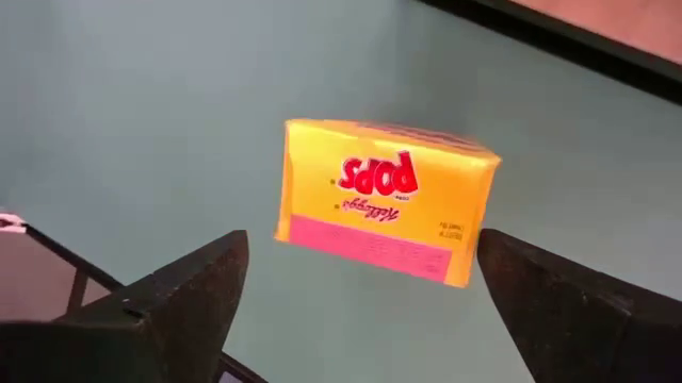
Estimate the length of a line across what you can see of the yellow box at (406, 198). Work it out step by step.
Real size: about 6.6 cm
Edge pixels: (284, 166), (482, 218)
Size in pixels = sqrt((482 - 284)^2 + (218 - 166)^2) = 205 px
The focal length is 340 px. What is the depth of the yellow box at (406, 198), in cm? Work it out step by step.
Distance = focal length * real size / size in pixels = 340 * 6.6 / 205 = 10.9 cm
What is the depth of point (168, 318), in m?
0.064
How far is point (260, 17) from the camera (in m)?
0.238
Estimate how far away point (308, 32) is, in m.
0.230
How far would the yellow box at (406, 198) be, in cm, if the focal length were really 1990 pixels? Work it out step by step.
Distance = focal length * real size / size in pixels = 1990 * 6.6 / 205 = 64.1 cm
